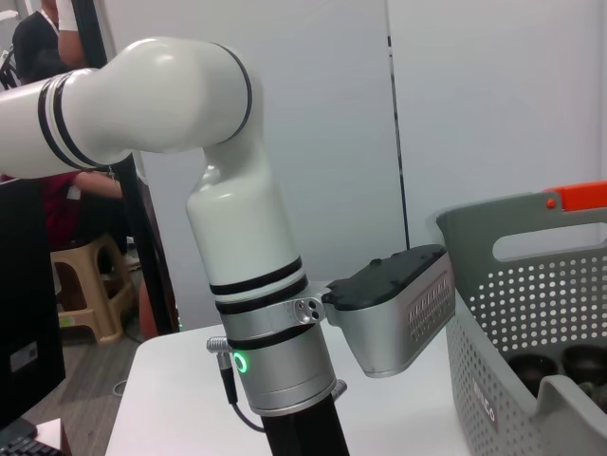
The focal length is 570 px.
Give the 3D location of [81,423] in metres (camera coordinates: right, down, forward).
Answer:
(-0.802, 0.672, 2.039)

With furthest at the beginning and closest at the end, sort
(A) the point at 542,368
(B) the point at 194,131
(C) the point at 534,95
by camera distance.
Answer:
(C) the point at 534,95 > (A) the point at 542,368 > (B) the point at 194,131

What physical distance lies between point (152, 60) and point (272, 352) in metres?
0.181

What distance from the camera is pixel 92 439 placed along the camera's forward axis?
193.6cm

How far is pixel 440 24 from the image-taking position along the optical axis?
0.804 m

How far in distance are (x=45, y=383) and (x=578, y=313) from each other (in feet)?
2.644

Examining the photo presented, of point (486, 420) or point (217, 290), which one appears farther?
point (486, 420)

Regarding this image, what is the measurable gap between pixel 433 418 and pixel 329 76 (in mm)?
504

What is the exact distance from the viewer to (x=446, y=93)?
0.837 metres

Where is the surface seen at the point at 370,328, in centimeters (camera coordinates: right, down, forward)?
(3.4, 5.3, 31.7)

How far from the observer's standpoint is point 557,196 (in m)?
0.553

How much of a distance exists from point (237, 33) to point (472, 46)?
0.331m

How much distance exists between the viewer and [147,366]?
29.41 inches

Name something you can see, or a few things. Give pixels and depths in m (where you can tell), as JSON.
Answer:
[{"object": "dark monitor", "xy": [24, 361], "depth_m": 0.893}, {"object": "person", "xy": [46, 38]}, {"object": "wooden stool", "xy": [89, 285], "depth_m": 2.555}]

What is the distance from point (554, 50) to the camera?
2.599 ft

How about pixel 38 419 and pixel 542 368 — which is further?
pixel 38 419

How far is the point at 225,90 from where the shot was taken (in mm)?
324

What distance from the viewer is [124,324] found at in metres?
2.771
